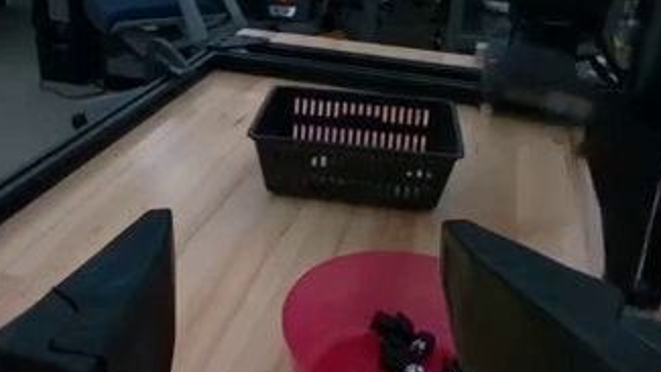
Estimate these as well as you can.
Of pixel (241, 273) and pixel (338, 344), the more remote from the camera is pixel (241, 273).
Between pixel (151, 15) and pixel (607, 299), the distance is 2.36 m.
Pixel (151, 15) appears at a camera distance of 2.26 m.
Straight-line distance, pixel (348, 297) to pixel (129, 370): 0.30 m.
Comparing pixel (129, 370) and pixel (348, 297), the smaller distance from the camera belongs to pixel (129, 370).
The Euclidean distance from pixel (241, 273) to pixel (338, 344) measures 0.09 m.
